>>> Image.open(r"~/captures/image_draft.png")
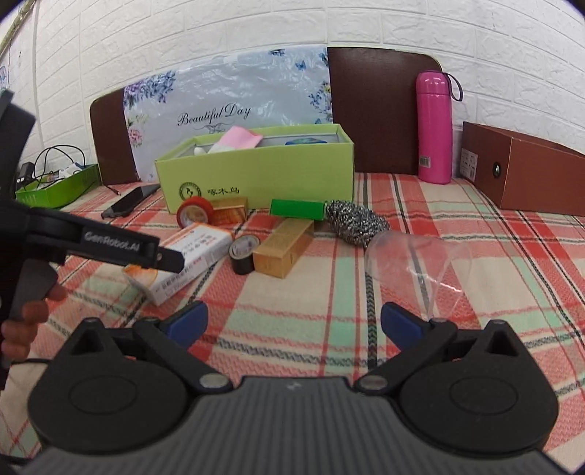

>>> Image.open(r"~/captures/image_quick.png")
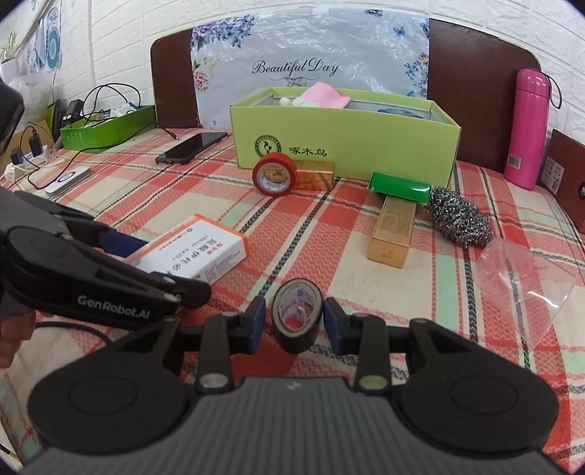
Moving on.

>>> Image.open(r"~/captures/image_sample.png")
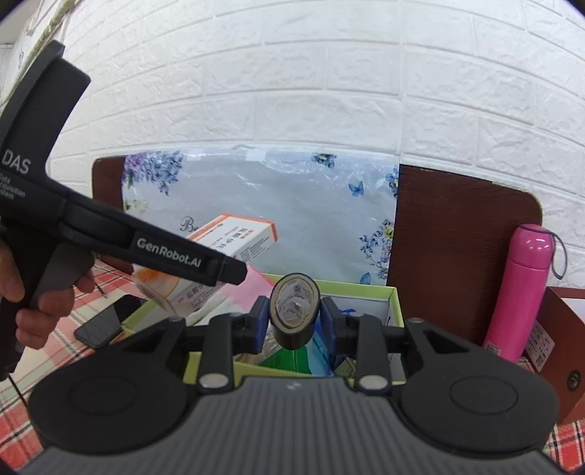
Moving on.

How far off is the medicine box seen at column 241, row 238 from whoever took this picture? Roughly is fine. About 22 centimetres
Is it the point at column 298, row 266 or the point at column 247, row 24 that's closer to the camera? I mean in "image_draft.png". The point at column 298, row 266
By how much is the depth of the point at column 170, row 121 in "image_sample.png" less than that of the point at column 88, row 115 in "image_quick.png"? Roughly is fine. 23 centimetres
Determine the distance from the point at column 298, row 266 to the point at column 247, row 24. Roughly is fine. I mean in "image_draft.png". About 49 centimetres
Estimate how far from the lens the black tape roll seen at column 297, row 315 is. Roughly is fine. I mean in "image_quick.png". About 14 centimetres
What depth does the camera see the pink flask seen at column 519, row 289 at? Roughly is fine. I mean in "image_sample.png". About 23 centimetres
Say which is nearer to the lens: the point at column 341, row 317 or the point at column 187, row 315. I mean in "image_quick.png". The point at column 341, row 317
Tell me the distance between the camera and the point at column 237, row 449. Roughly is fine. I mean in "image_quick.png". About 4 centimetres
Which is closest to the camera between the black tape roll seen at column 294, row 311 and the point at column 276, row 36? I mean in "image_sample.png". The black tape roll seen at column 294, row 311
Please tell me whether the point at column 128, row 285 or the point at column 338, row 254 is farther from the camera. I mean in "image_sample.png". The point at column 128, row 285
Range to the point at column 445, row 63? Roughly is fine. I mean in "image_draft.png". About 38 centimetres
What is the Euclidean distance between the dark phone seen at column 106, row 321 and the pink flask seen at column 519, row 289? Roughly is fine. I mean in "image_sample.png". About 57 centimetres
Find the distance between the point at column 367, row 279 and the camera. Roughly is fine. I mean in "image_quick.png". About 20 centimetres
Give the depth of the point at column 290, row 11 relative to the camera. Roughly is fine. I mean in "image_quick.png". About 37 centimetres
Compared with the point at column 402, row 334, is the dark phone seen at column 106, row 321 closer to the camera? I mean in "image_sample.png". No
